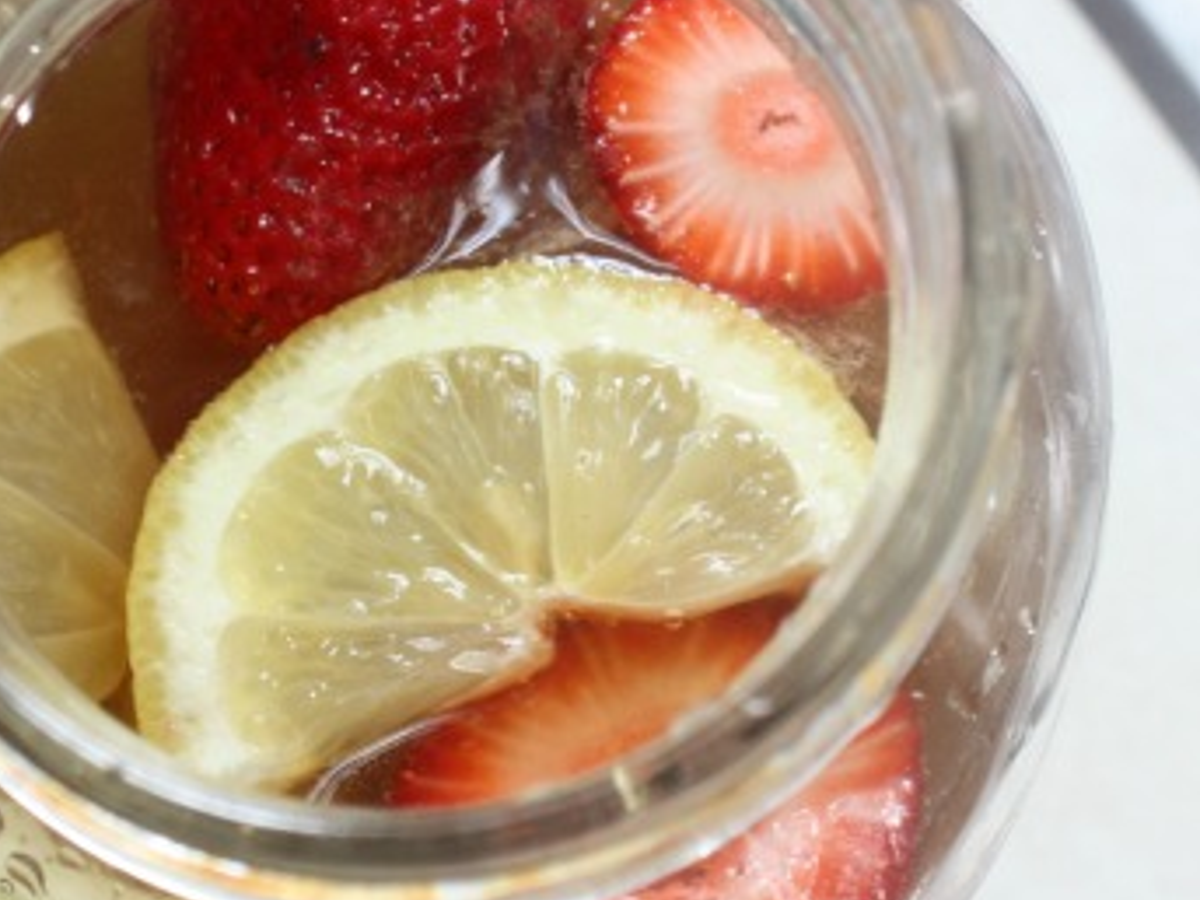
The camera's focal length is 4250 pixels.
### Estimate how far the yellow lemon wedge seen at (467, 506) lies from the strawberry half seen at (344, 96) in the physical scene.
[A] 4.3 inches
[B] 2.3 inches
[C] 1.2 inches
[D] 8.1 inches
C

